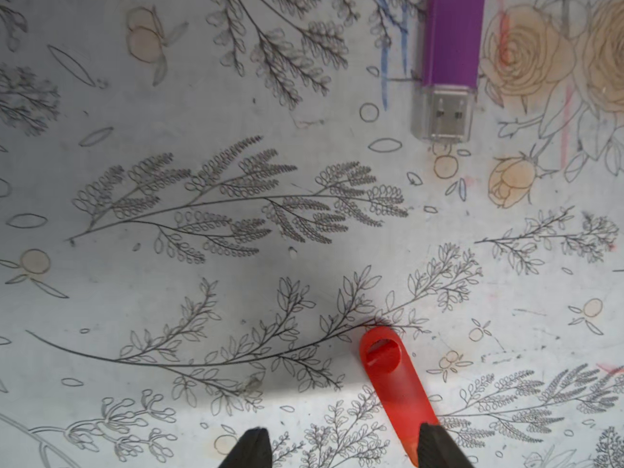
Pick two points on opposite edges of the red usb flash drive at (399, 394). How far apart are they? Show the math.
Real span ≈ 1.6 cm
Opposite edges: (381, 403), (421, 385)
Apparent span = √((421 - 381)² + (403 - 385)²) = 44 px
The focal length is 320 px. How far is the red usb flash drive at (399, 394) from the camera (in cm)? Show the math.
Depth = focal length · real span / apparent span = 320 · 1.6 / 44 = 11.6 cm
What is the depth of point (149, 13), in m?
0.089
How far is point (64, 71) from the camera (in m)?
0.090
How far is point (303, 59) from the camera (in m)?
0.097
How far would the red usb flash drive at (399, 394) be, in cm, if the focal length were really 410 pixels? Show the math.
Depth = focal length · real span / apparent span = 410 · 1.6 / 44 = 14.9 cm
